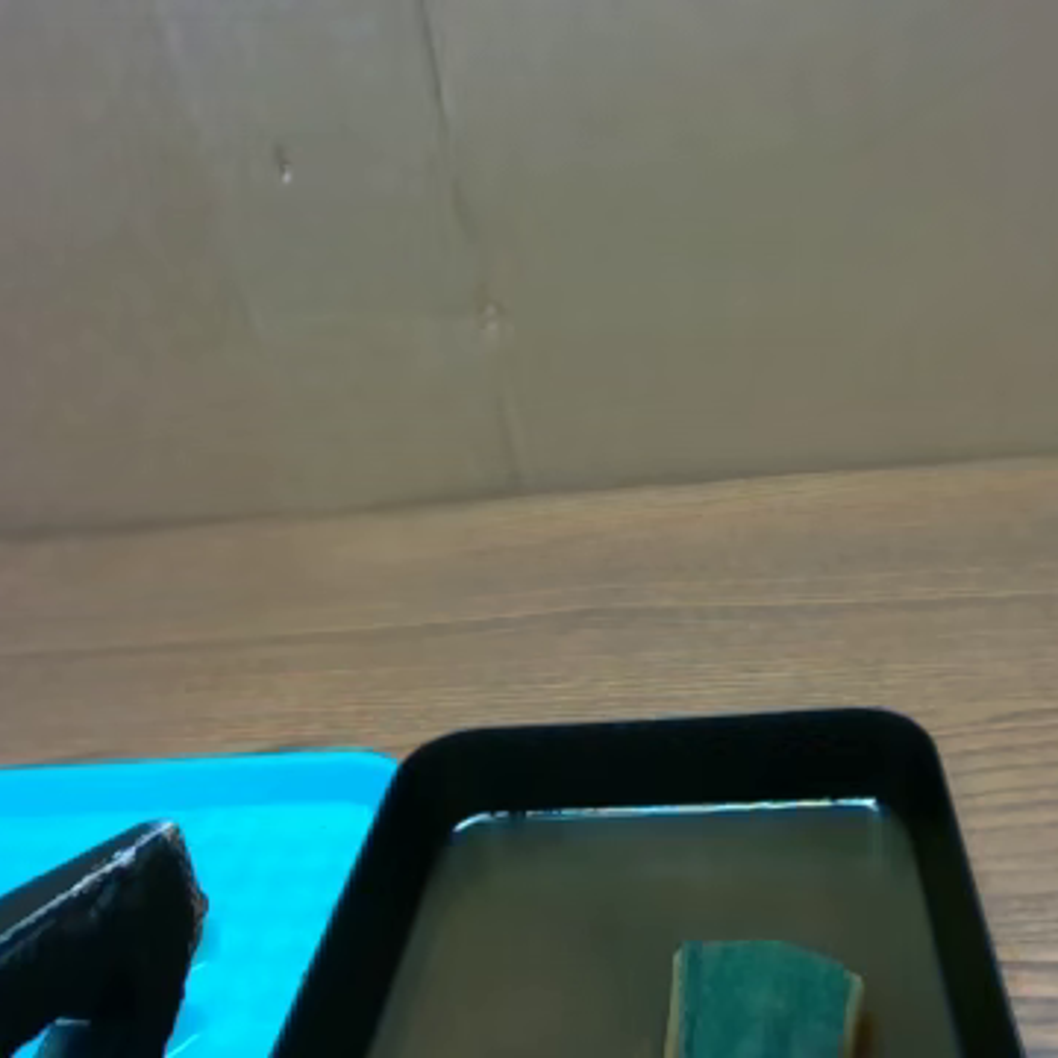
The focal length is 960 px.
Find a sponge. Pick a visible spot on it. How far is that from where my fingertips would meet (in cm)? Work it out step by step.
Where the fingertips would meet: pixel (644, 875), depth ≈ 9.5 cm
Sponge: pixel (765, 994), depth ≈ 24.8 cm
Ahead = object depth - fingertip depth = 24.8 - 9.5 = 15.3 cm
Right of the fingertips ≈ 3.1 cm
Down from the fingertips ≈ 8.8 cm
Total distance = sqrt(ahead^2 + right^2 + down^2) = sqrt(15.3^2 + 3.1^2 + 8.8^2) = 17.9 cm
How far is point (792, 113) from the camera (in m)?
0.531
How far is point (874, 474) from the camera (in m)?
0.613
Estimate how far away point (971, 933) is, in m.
0.259
